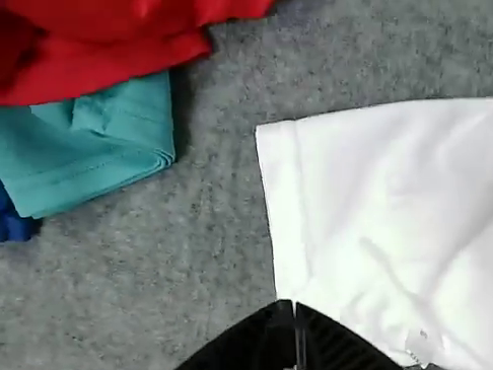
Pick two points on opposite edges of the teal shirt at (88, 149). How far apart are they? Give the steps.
Physical span: about 4.7 cm
Opposite edges: (77, 99), (98, 195)
Apparent span = sqrt((98 - 77)^2 + (195 - 99)^2) = 98 px
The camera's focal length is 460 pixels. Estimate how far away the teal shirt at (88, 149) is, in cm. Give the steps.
Depth = focal length * physical span / apparent span = 460 * 4.7 / 98 = 22.1 cm
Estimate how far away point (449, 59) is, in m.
0.235
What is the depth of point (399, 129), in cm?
23.8
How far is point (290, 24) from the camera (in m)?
0.237
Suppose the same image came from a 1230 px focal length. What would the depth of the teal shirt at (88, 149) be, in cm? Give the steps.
Depth = focal length * physical span / apparent span = 1230 * 4.7 / 98 = 59.0 cm
